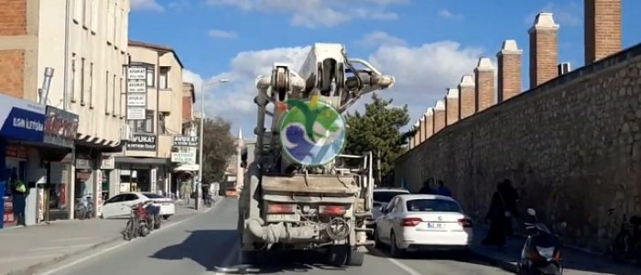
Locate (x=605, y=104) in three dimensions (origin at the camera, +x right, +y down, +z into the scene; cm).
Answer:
(601, -69, 1772)

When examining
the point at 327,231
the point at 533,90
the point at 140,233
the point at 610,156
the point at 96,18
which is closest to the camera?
the point at 327,231

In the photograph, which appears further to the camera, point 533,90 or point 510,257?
point 533,90

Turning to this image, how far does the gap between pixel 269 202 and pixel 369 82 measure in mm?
2841

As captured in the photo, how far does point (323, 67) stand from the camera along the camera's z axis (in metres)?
14.9

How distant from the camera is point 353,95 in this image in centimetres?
1540

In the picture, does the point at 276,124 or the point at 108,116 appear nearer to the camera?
the point at 276,124

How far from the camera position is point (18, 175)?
30.7 metres

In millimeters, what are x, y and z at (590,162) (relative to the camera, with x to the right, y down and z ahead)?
(5957, 556, 18562)

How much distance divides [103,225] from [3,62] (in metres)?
7.15

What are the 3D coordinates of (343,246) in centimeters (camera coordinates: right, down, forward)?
(43, 201, 1554)

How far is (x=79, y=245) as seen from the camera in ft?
74.0

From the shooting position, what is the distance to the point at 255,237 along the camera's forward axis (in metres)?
14.6

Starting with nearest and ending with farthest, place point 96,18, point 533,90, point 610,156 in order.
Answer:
point 610,156 → point 533,90 → point 96,18

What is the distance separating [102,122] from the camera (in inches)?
1486

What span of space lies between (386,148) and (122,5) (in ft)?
73.3

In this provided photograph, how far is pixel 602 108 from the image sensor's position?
1786 centimetres

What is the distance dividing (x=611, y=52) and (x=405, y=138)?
4222 centimetres

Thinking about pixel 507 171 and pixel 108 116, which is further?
pixel 108 116

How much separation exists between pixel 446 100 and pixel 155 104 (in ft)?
81.1

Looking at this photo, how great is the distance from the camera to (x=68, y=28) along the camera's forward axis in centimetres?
3170

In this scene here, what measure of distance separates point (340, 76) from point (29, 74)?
61.1 feet

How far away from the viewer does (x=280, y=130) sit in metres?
15.1
